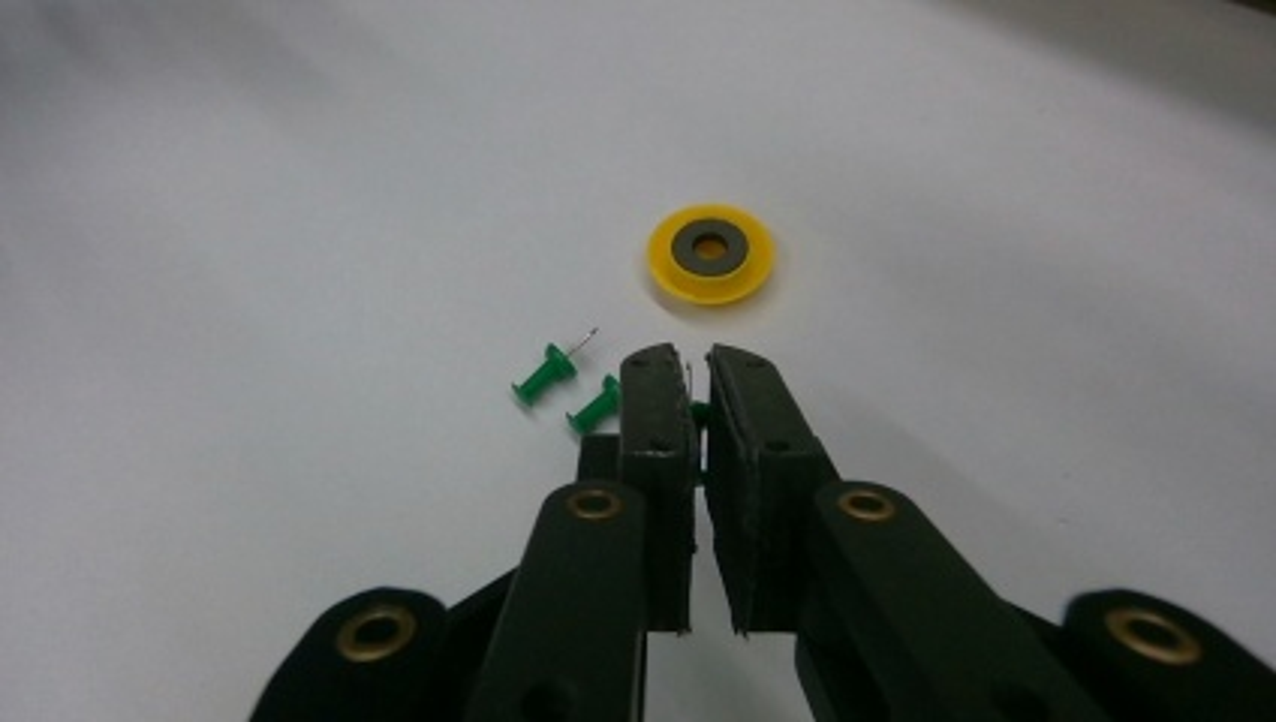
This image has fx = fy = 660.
Input: Find the true width of the yellow disc.
Output: 1.1 in
Input: Give the depth of the yellow disc relative to the camera.
Output: 6.0 in
